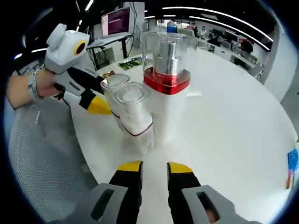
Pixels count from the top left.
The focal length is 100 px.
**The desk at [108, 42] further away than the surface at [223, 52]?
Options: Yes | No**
No

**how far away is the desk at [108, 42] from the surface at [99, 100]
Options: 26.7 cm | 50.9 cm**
50.9 cm

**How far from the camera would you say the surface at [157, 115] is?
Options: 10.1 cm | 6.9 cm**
10.1 cm

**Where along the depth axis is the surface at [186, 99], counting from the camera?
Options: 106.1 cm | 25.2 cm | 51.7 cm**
25.2 cm

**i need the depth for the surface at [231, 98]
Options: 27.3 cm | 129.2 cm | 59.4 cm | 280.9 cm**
27.3 cm

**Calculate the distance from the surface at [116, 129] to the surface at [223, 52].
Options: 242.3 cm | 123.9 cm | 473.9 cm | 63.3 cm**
242.3 cm

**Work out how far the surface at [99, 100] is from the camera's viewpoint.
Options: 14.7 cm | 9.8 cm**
14.7 cm

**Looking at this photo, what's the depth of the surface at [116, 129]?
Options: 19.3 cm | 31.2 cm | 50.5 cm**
19.3 cm

